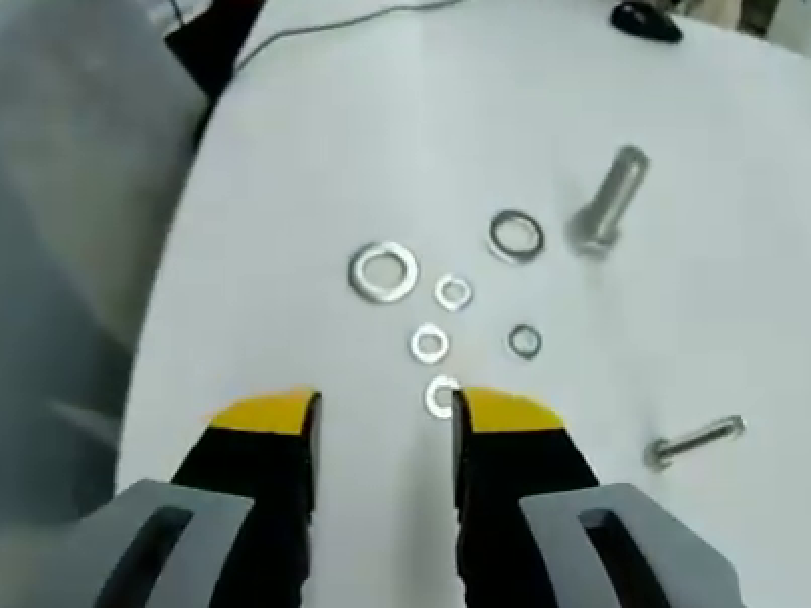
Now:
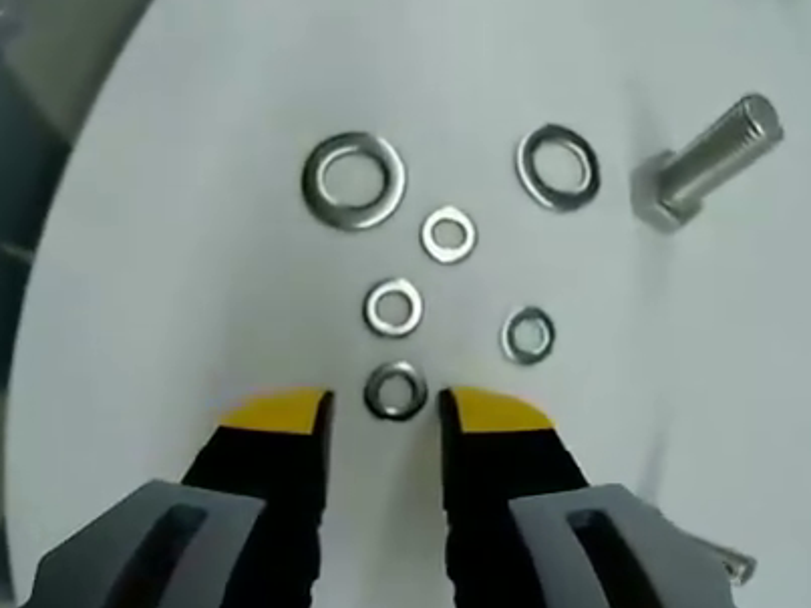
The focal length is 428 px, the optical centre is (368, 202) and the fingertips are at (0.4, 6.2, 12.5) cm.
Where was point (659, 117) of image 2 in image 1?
[577, 178]
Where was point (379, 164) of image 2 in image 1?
[397, 257]
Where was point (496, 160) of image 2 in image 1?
[472, 240]
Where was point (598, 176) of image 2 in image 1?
[543, 234]
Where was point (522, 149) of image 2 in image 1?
[487, 230]
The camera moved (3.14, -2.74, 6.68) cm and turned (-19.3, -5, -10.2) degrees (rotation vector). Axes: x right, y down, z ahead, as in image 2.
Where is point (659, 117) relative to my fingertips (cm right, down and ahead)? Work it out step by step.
Match in image 1: (577, 178)
Lens distortion: too large to triangulate
Depth by eye ≈ 15.8 cm
Right of the camera ≈ 13.1 cm
Down from the camera ≈ -3.8 cm
From the fingertips = (right, down, depth) - fingertips = (13.1, -3.8, 15.8) - (0.4, 6.2, 12.5) = (12.7, -10.0, 3.3) cm
If I closed now, would that point be between the fingertips? no
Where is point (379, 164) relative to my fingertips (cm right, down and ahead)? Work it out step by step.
Match in image 1: (397, 257)
Lens distortion: small
With the camera's turn undone = (397, 257) rotated by (19.3, 5, 10.2) degrees = (438, 120)
Parallax in x = 438 - 379 = 59 px
Pixels from centre = 438 - 368 = 70 px
Depth = (focal length · move right - pixels from centre · move ahead) / parallax = (428 · 3.14 - 70 · 6.68) / 59 = (1343.92 - 467.6) / 59 = 876.32 / 59 = 14.9 cm
Right of the camera = (x - centre x) · depth / focal length = (379 - 368) · 14.9 / 428 = 0.4 cm
Down from the camera = (y - centre y) · depth / focal length = (164 - 202) · 14.9 / 428 = -1.3 cm
From the fingertips = (right, down, depth) - fingertips = (0.4, -1.3, 14.9) - (0.4, 6.2, 12.5) = (0.0, -7.5, 2.4) cm
If I closed now, would that point be between the fingertips? no
